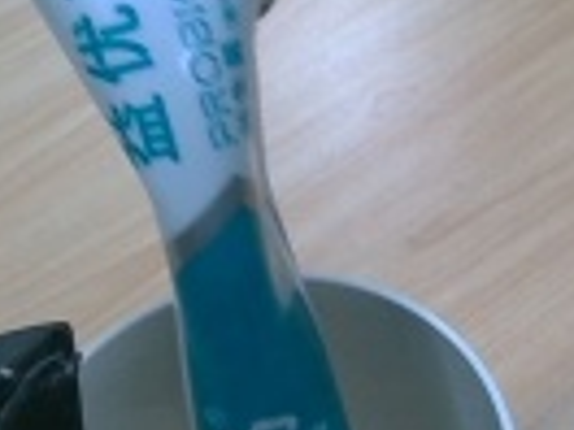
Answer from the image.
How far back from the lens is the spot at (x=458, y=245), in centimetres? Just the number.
28.3
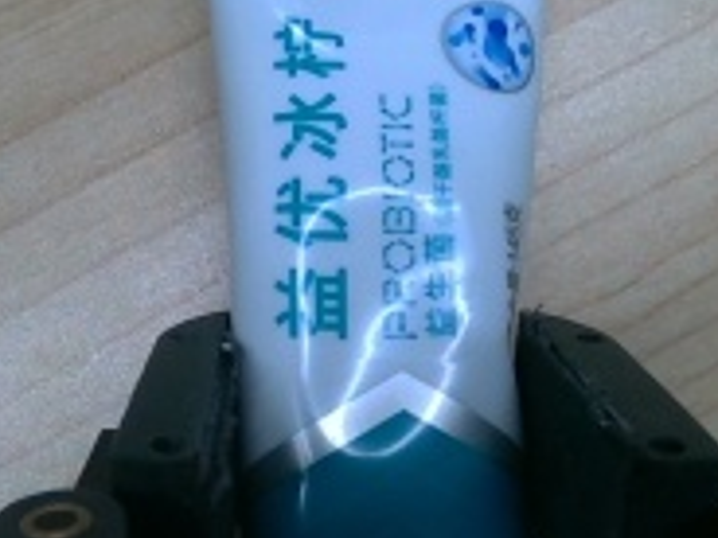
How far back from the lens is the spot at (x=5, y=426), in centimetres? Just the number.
10.7
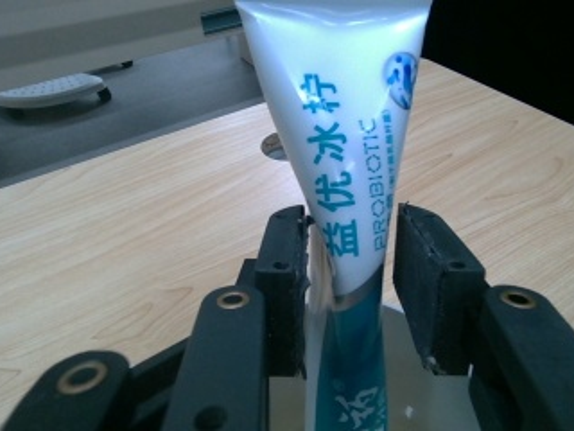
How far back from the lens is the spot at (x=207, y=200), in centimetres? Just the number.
31.6
